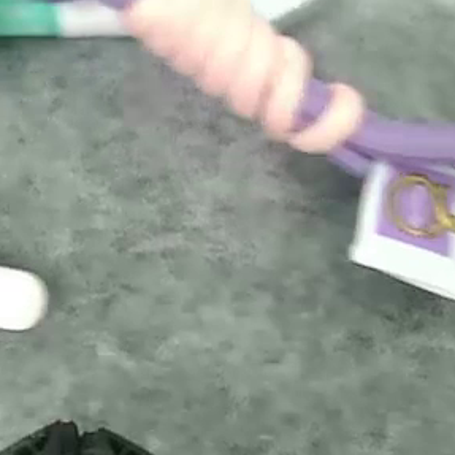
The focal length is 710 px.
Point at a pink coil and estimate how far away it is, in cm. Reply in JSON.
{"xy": [189, 19], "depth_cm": 11.8}
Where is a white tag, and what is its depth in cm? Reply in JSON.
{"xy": [435, 227], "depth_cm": 13.0}
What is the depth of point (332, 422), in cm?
13.8
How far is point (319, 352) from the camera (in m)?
0.139
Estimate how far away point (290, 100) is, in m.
0.125
